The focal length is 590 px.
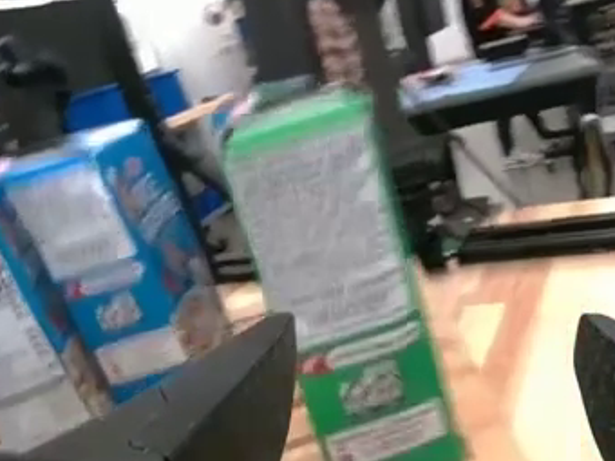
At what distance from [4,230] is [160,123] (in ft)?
2.108

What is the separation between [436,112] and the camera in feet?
3.476

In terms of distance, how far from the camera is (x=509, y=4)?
114.71 inches

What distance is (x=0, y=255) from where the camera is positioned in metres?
0.246

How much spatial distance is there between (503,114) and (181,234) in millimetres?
851

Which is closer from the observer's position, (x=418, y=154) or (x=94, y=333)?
(x=94, y=333)

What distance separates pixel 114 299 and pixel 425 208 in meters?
0.555

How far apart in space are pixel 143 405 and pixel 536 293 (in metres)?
0.601

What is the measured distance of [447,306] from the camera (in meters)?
0.643

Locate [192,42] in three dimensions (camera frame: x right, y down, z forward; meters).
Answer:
(-0.739, -1.239, 3.992)

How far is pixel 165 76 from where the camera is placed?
9.042 ft

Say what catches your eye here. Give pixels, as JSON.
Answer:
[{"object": "green box", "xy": [351, 310]}]

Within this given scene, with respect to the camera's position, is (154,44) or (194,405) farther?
(154,44)

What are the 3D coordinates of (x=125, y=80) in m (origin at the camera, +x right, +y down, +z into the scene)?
(-0.245, -0.206, 0.840)

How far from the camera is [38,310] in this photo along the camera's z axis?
0.828 feet

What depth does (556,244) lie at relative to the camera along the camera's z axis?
26.21 inches

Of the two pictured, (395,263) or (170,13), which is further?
(170,13)

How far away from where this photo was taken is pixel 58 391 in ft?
0.851
